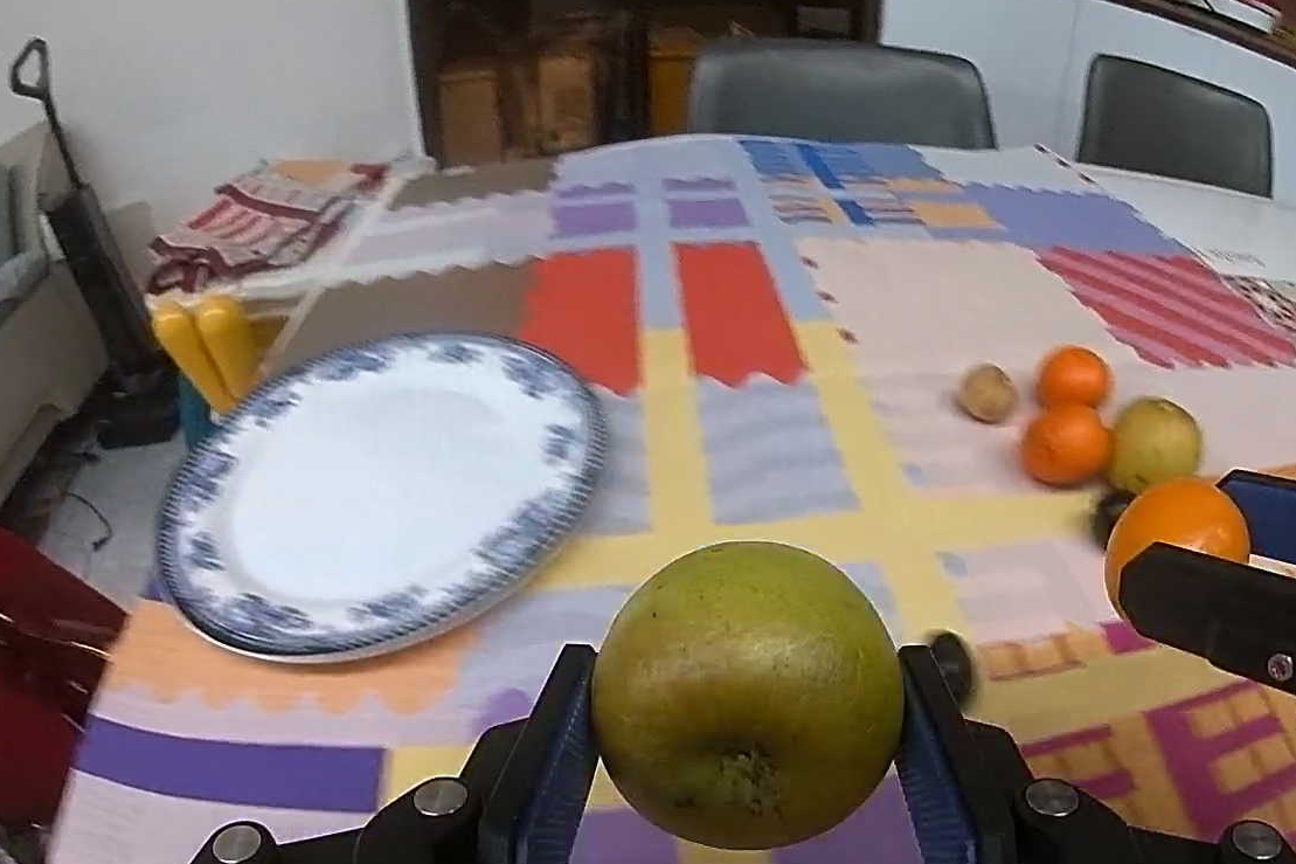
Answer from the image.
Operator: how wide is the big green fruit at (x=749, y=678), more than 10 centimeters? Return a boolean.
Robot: false
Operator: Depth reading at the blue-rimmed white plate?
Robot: 28.8 centimeters
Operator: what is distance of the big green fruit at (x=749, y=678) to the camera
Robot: 9.4 centimeters
